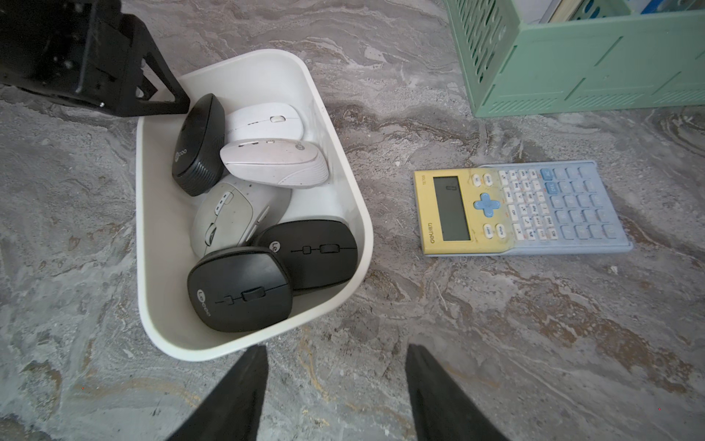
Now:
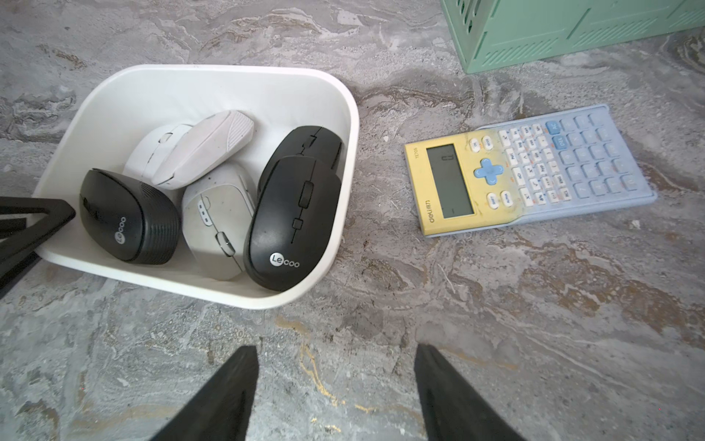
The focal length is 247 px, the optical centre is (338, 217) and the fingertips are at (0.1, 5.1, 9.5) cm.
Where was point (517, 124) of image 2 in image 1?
[516, 167]
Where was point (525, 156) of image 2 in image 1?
[520, 195]
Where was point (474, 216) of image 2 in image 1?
[470, 243]
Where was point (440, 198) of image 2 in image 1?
[441, 222]
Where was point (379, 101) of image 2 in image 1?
[395, 130]
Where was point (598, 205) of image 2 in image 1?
[581, 247]
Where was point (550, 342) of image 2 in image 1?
[529, 366]
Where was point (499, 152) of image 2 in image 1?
[497, 189]
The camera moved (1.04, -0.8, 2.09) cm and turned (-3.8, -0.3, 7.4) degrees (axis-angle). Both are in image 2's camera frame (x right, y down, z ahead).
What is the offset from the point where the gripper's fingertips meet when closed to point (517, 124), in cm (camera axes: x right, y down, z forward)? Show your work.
In image 1: (516, 167)
Lens distortion: small
Without the rotation = (516, 167) rotated by (3.8, 0.3, -7.4) degrees = (512, 126)
Shift in x = 512 - 517 = -5 px, too small to triangulate
Depth ~ 20.9 cm
Right of the camera ~ 15.3 cm
Down from the camera ~ -7.3 cm
Offset = (right, down, depth) - fingertips = (15.3, -7.3, 20.9) - (0.1, 5.1, 9.5) = (15.2, -12.4, 11.4) cm
Between the fingers? no
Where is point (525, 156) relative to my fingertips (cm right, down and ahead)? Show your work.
In image 1: (520, 195)
Lens distortion: small
Without the rotation = (520, 195) rotated by (3.8, 0.3, -7.4) degrees = (519, 154)
Shift in x = 519 - 525 = -6 px, too small to triangulate
Depth ~ 19.7 cm
Right of the camera ~ 15.0 cm
Down from the camera ~ -4.6 cm
Offset = (right, down, depth) - fingertips = (15.0, -4.6, 19.7) - (0.1, 5.1, 9.5) = (14.9, -9.7, 10.2) cm
Between the fingers? no
